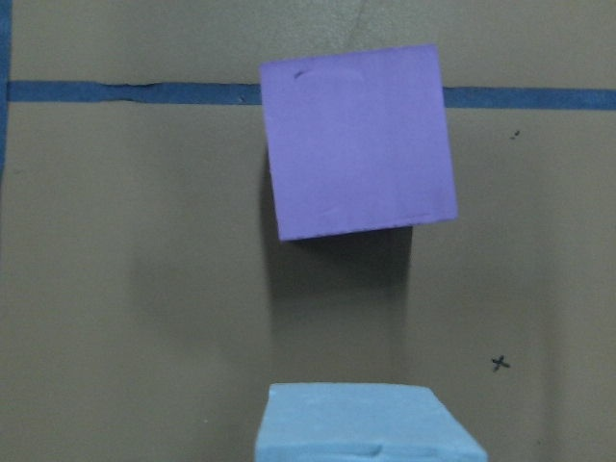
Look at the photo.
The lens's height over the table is 20 centimetres.
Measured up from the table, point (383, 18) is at 0 centimetres.
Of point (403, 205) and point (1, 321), point (403, 205) is higher.
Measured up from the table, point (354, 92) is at 6 centimetres.
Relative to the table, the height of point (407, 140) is 6 centimetres.
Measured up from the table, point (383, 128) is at 6 centimetres.
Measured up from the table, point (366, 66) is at 6 centimetres.
